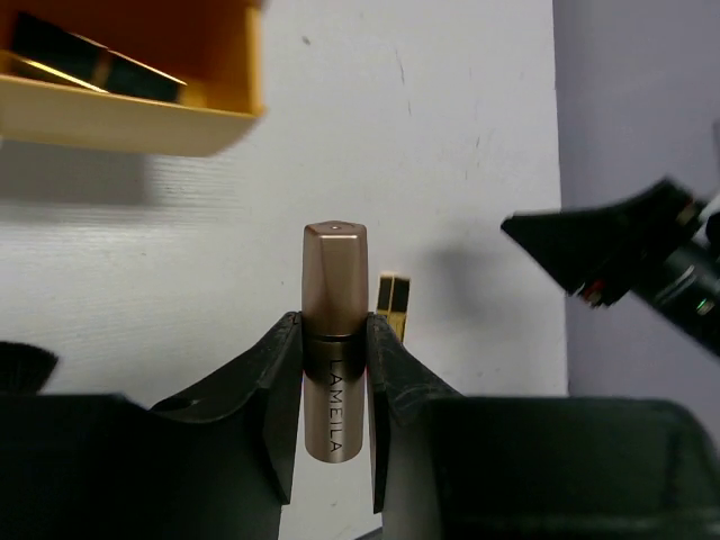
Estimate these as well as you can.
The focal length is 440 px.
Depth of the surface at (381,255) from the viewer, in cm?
44.7
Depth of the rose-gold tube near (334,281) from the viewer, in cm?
13.4
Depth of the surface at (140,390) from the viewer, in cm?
32.8
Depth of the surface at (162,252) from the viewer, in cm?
33.5
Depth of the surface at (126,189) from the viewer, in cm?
32.1
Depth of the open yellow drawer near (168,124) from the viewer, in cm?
19.3
